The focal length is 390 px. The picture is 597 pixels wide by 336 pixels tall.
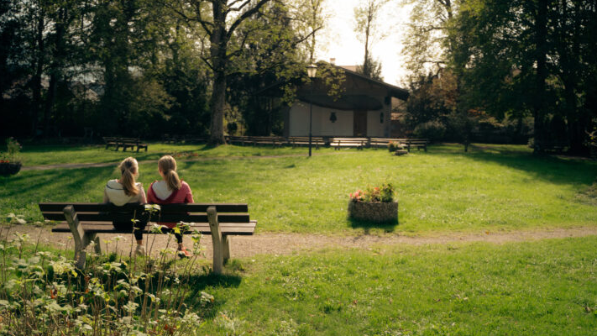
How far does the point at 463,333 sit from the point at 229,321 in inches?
89.6

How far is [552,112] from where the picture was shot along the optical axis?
24.2m

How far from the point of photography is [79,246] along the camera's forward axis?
16.9 ft

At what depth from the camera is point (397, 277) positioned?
521 centimetres

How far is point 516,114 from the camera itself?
25.0 metres

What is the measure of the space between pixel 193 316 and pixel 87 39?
108 ft

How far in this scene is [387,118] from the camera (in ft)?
112

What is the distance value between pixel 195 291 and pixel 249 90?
38.7 metres

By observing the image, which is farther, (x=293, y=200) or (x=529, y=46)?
(x=529, y=46)

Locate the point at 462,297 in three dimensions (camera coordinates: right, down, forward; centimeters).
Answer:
(193, 153, 458)

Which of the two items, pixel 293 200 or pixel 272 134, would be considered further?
pixel 272 134

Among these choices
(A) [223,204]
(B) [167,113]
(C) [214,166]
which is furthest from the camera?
(B) [167,113]

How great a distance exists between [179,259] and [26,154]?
64.9ft

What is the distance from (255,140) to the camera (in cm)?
2852

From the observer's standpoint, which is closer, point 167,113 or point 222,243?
point 222,243

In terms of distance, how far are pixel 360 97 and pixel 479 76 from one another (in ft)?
39.7

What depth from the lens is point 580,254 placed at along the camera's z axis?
6.24m

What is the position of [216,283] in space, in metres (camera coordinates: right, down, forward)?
(-1.03, 1.45, 4.93)

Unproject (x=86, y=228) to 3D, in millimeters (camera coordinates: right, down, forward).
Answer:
(-2893, 817, 5374)

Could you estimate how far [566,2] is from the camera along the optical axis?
23.7m

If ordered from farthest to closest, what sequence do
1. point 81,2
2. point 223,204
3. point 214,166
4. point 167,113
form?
point 167,113 → point 81,2 → point 214,166 → point 223,204

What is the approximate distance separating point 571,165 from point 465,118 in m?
9.70

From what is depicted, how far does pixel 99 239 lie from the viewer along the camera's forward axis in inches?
232
